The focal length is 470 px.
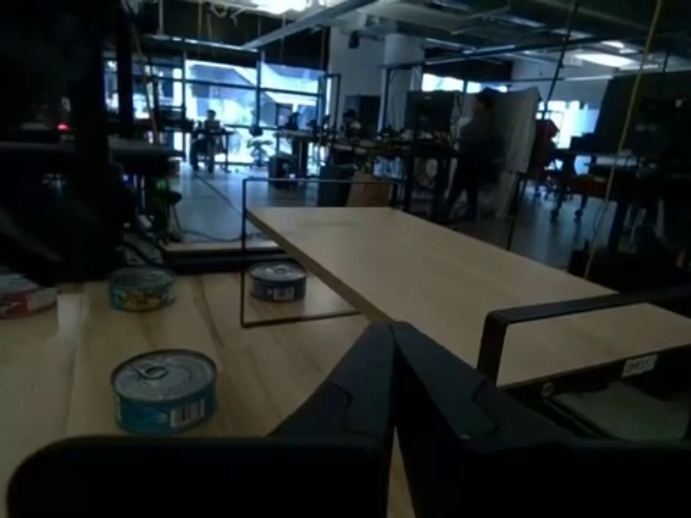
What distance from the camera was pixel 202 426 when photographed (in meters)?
0.380

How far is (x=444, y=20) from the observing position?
157.35 inches

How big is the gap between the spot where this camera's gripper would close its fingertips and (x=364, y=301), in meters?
0.171

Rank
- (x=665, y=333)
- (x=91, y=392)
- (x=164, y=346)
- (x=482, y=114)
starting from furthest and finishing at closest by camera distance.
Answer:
(x=482, y=114)
(x=164, y=346)
(x=91, y=392)
(x=665, y=333)

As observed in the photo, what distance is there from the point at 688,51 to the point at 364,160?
2.822 metres

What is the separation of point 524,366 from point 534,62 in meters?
4.522

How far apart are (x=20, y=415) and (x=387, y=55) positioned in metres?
4.224

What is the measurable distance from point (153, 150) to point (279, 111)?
9.780 feet

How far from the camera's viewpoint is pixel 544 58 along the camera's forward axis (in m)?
4.049

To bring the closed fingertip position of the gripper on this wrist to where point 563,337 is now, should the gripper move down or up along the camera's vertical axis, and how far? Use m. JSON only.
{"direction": "down", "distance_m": 0.024}

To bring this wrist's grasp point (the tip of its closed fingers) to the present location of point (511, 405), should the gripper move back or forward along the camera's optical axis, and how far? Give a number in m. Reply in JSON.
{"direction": "back", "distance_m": 0.043}

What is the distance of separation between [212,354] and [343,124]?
3.801 metres

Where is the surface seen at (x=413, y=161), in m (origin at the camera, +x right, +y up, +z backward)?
(0.478, 0.680, -3.275)

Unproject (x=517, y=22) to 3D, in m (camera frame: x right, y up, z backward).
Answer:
(1.482, 2.041, -4.008)

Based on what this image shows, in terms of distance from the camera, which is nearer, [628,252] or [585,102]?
[628,252]

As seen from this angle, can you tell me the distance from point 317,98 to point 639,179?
2607mm

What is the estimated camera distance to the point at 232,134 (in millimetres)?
3929

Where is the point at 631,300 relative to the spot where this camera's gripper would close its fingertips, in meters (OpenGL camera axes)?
(0.144, -0.003, -0.141)

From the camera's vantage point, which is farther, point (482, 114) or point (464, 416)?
point (482, 114)

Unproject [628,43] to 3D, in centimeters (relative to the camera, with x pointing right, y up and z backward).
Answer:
(234.4, 178.4, -384.5)

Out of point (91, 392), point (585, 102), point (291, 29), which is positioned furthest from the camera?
point (291, 29)

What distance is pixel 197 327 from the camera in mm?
550

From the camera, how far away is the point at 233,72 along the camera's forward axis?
4.004 metres

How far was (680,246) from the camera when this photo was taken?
238.3 centimetres

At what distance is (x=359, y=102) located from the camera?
4.048 metres

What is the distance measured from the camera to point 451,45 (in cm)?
410.1

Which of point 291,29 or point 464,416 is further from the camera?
point 291,29
